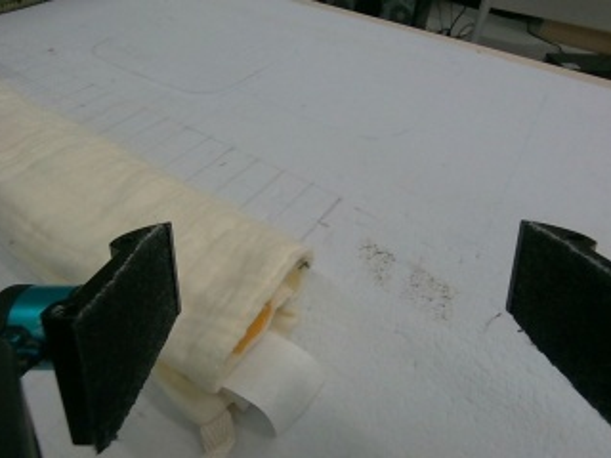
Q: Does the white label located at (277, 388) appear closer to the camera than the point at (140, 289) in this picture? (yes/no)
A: no
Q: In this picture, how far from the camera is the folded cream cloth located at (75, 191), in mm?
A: Its depth is about 178 mm.
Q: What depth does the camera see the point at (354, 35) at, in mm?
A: It's about 401 mm away.
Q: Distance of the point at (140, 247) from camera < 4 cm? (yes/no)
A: no
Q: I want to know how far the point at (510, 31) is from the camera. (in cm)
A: 224.8 cm from the camera.
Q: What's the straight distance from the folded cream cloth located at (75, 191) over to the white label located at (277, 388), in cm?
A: Approximately 12.0 cm.
